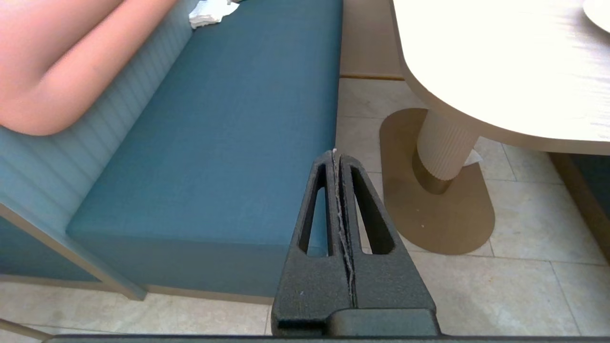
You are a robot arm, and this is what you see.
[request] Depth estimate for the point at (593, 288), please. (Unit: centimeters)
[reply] ~95 centimeters
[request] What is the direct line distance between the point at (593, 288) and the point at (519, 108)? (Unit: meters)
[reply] ~0.97 meters
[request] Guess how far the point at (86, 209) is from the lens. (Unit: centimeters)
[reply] ~59 centimeters
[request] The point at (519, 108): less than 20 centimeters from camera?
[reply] no
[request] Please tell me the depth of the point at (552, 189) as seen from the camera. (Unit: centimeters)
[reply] ~117 centimeters
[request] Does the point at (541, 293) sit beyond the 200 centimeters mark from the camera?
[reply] no
